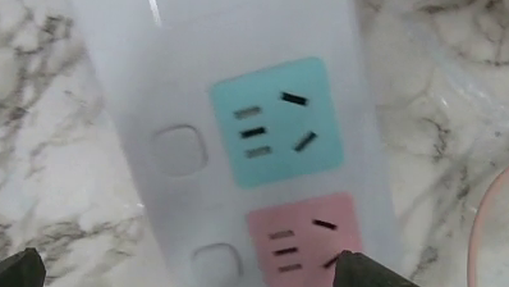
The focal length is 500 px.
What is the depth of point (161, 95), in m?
0.151
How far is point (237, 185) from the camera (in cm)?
15.9
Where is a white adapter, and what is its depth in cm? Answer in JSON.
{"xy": [215, 21], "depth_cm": 14.0}
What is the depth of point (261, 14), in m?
0.138
